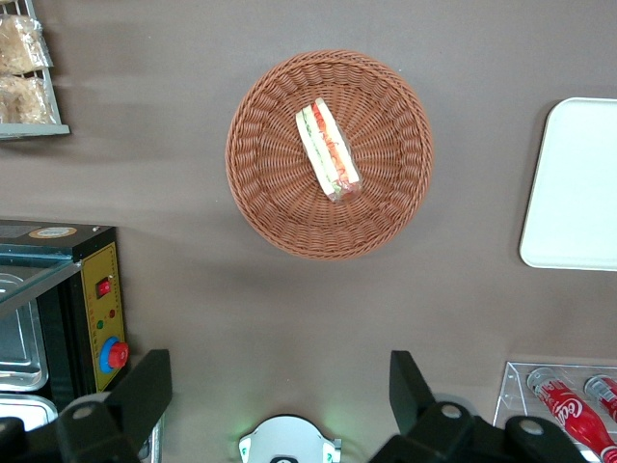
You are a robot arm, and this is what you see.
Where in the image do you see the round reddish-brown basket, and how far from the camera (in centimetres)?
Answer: (265, 193), 58.5 centimetres
